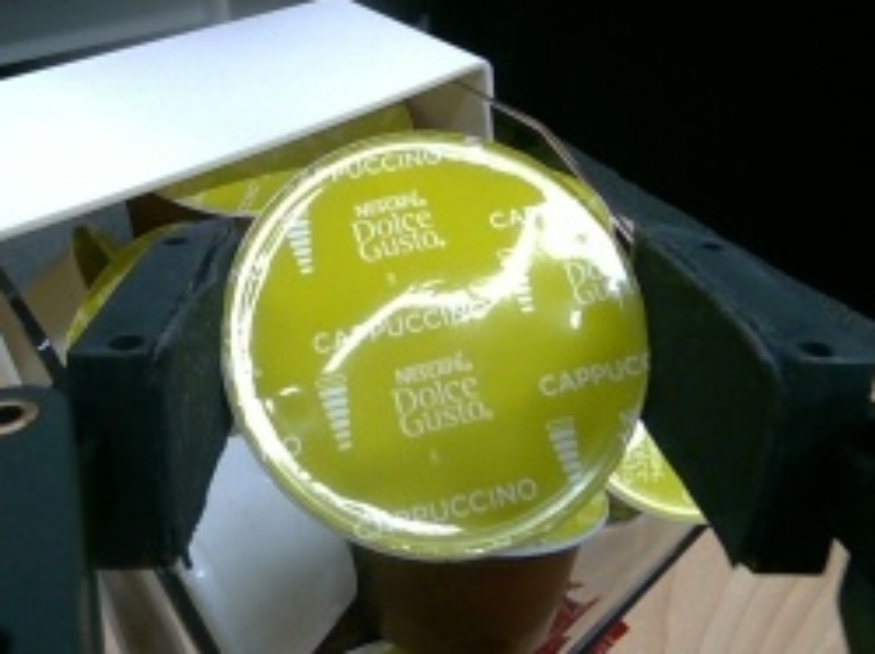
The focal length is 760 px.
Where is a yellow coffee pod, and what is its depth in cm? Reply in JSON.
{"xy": [435, 361], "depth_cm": 7.8}
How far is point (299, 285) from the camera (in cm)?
8.0
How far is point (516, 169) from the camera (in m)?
0.085
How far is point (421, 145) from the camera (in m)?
0.086
